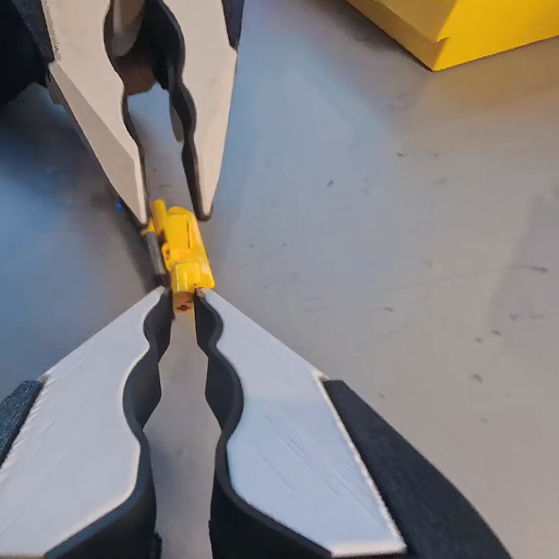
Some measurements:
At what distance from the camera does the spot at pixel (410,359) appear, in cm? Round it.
About 21 centimeters

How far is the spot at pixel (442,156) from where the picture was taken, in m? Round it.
About 0.30 meters

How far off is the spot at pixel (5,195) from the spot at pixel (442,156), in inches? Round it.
About 10 inches

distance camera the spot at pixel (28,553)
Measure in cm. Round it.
About 5 centimeters

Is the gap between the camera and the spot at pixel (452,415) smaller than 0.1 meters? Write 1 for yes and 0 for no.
0

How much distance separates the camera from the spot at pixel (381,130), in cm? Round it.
About 31 centimeters

